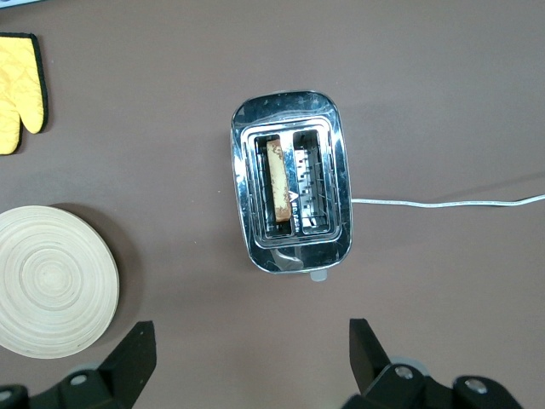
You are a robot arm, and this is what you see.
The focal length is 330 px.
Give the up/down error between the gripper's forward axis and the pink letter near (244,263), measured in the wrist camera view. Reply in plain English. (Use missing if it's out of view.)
missing
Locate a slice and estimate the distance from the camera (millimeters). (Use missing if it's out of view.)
(274,181), 450 millimeters
